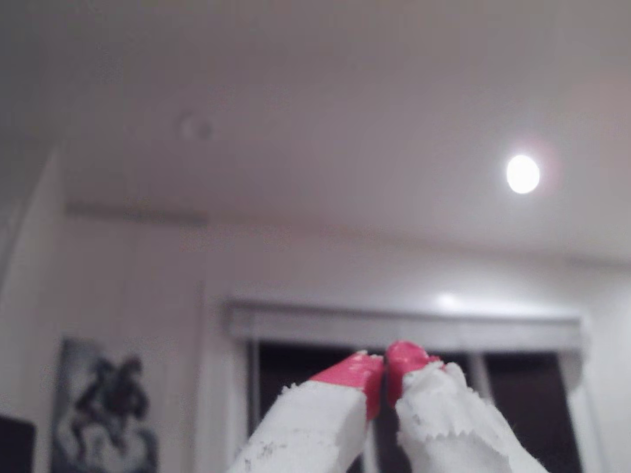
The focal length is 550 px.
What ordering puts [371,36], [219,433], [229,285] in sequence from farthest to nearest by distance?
[229,285], [219,433], [371,36]

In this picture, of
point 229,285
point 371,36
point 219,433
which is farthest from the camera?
point 229,285

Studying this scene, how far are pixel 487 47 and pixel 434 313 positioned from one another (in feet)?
3.17

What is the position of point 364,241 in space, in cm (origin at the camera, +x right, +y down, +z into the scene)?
(18.8, 2.1, 207.6)

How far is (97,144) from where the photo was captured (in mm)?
1730

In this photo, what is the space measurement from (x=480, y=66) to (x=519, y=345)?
40.82 inches

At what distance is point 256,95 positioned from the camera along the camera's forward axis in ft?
5.21

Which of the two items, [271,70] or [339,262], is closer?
[271,70]

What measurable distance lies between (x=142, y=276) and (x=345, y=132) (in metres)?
0.88

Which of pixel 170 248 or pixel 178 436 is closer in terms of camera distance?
pixel 178 436

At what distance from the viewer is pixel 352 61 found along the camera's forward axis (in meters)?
1.49

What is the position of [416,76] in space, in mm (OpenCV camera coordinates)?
(292, -473, 1510)

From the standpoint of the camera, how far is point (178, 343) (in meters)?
1.74

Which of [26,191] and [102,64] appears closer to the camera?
[102,64]

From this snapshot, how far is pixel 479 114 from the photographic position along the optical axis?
1603 millimetres

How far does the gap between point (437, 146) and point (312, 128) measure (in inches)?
16.14

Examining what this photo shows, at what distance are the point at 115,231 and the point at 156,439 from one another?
830 mm

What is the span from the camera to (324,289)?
6.329ft

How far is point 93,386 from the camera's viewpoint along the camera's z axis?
1.60m

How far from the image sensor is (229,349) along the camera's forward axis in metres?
1.75

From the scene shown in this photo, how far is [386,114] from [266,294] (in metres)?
0.75

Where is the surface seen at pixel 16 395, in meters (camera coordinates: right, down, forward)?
(-1.055, 0.547, 1.522)

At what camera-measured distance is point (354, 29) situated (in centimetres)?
139.5
